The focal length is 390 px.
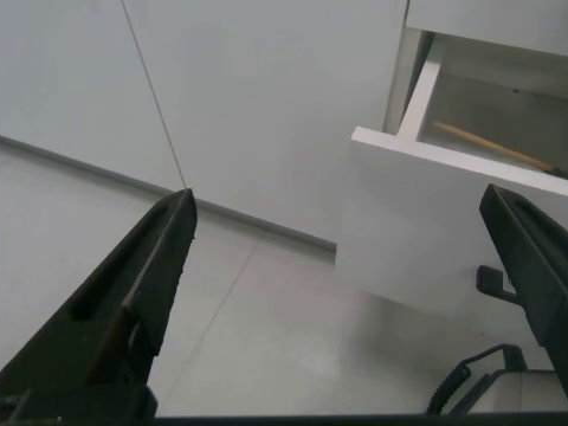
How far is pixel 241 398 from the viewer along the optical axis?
0.640 meters

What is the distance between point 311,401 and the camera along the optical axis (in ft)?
2.055

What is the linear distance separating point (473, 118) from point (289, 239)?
42.9cm

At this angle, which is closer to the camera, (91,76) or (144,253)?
(144,253)

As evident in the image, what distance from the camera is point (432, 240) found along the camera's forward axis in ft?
1.077

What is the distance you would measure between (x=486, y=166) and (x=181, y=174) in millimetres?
597

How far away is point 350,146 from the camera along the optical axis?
0.292m

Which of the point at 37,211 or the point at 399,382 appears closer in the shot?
the point at 399,382

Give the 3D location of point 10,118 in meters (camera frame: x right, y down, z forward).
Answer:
(-0.580, -0.199, 0.861)

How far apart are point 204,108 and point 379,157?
0.394m

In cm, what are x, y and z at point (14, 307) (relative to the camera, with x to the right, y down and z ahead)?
(-51.3, 18.0, 76.9)

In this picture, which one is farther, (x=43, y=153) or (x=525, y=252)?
(x=43, y=153)

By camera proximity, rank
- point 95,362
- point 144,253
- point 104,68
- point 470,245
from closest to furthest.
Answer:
point 95,362
point 144,253
point 470,245
point 104,68

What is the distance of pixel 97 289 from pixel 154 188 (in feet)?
2.841

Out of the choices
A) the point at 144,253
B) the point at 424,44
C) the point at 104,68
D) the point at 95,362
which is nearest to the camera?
the point at 95,362

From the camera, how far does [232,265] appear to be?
801 millimetres

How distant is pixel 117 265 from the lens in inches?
3.70

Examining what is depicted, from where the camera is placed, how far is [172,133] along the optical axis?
2.235 ft

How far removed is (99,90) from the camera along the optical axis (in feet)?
2.224

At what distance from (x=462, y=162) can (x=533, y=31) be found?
7.78 inches

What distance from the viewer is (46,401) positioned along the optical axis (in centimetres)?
6.6

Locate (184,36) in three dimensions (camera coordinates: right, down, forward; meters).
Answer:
(-0.133, -0.236, 0.529)

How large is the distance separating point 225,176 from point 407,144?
0.470 m
